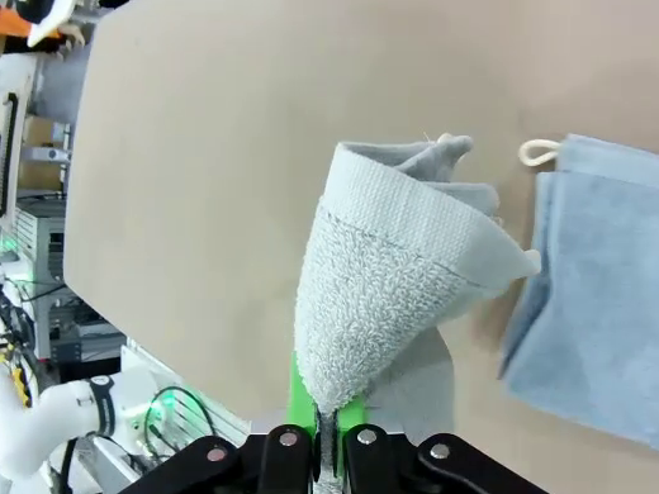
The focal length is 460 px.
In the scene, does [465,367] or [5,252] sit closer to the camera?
[465,367]

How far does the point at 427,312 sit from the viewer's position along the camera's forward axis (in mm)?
121

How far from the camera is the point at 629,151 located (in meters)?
0.254

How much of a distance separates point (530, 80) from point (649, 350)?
8.19 inches

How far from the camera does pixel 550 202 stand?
0.288 metres

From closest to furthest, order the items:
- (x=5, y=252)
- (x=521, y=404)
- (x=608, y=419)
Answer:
(x=608, y=419)
(x=521, y=404)
(x=5, y=252)

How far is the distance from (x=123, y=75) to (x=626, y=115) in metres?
0.771

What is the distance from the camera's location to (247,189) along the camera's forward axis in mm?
503

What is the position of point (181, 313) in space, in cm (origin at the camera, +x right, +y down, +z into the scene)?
(-19.8, 8.9, 59.3)

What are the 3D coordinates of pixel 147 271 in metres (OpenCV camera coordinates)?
(-0.272, 0.037, 0.652)

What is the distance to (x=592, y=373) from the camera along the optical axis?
10.18 inches

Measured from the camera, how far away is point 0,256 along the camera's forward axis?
1.927m

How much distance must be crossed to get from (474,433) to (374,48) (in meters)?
0.344

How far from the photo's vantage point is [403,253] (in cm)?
11.9

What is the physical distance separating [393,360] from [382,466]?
0.042 metres

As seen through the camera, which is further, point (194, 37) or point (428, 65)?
point (194, 37)

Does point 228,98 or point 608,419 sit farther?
point 228,98

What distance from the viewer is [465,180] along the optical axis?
0.342 meters

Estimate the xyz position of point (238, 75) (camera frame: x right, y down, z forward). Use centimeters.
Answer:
(-10.8, -20.5, 51.7)

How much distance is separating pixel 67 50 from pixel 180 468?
4.443 m

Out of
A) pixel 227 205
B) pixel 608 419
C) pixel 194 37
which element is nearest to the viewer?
pixel 608 419

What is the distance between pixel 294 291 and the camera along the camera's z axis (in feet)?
1.516

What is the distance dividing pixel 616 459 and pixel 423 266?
0.275 meters
